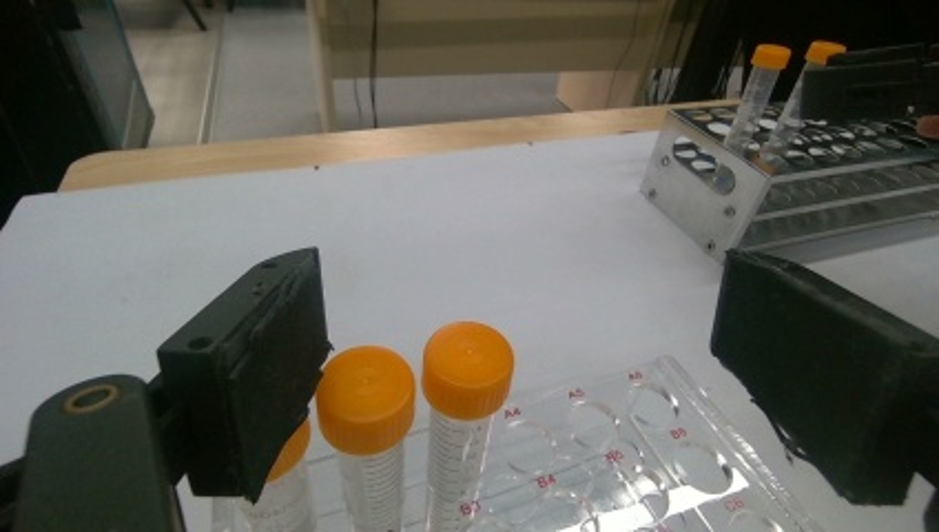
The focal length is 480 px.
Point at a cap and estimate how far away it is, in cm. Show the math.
Position in the image: (468, 351)
Opposite edges: (468, 322), (468, 420)
Span in the image = 420 - 322 = 98 px
Physical span ≈ 2.2 cm
Depth = focal length · physical span / span in the image = 480 · 2.2 / 98 = 10.8 cm
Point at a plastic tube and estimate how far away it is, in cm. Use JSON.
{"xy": [366, 386], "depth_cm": 9.9}
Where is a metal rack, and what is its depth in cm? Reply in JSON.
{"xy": [851, 182], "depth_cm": 33.8}
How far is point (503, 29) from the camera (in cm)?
152.7
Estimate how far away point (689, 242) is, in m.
0.36
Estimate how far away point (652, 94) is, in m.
1.80
